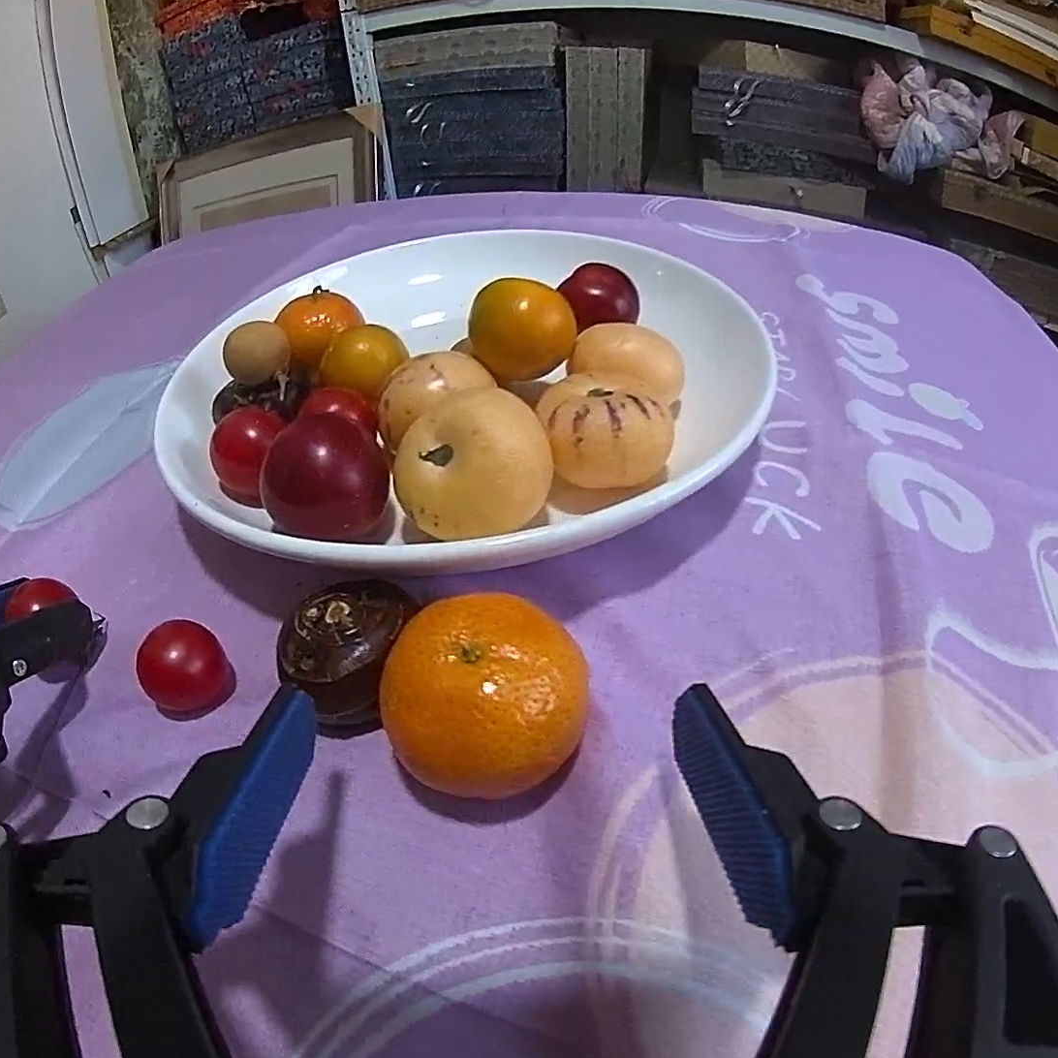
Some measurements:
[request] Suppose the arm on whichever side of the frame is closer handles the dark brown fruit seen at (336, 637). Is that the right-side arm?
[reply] no
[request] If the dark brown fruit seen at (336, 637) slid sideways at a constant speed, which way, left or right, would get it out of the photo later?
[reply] right
